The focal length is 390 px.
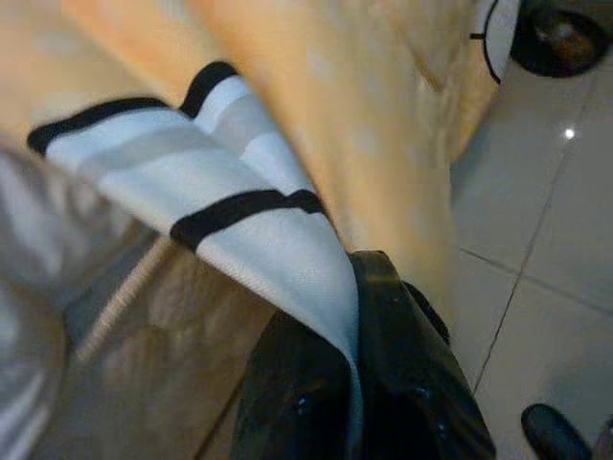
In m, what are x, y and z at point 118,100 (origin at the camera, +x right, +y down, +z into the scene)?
(-0.039, -0.027, 0.080)

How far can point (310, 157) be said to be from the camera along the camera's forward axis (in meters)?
0.104

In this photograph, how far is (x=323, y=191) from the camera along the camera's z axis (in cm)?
10.0

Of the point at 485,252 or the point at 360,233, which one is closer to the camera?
the point at 360,233

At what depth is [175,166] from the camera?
71mm

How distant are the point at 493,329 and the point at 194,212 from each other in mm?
708

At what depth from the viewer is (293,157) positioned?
0.288 feet

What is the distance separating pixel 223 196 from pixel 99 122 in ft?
0.098

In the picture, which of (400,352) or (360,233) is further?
(360,233)

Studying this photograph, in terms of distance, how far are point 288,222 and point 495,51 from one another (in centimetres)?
50.5

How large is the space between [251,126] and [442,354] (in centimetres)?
6.0

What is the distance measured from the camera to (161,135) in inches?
2.94

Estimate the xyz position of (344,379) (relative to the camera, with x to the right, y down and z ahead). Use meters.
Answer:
(0.005, 0.022, 0.059)

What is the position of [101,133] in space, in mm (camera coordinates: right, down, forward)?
(-39, -18, 73)

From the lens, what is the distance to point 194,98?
0.292 ft

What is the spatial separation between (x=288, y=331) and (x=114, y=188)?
1.52 inches

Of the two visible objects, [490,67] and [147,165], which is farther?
[490,67]

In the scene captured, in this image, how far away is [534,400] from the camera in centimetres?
62.0

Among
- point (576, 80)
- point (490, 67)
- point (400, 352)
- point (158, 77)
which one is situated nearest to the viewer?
point (400, 352)

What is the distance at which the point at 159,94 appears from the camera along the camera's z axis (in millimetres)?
87

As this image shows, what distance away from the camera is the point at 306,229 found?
69 millimetres

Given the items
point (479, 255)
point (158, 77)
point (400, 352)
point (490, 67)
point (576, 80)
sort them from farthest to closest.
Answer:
point (576, 80), point (479, 255), point (490, 67), point (158, 77), point (400, 352)
